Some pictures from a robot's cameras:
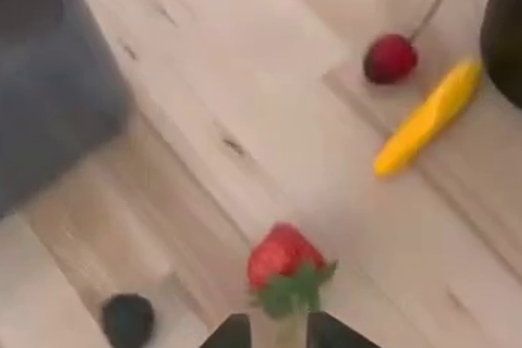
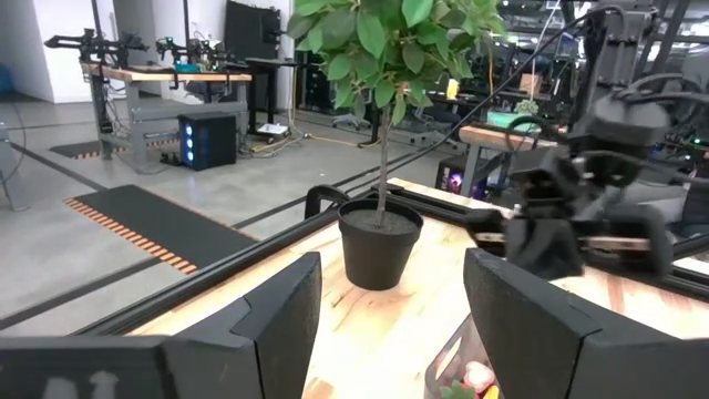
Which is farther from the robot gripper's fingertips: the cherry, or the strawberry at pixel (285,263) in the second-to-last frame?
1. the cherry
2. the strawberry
1
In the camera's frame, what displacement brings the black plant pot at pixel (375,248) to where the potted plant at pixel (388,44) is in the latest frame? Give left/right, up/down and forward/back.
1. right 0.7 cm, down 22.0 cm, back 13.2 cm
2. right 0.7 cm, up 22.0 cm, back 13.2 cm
2
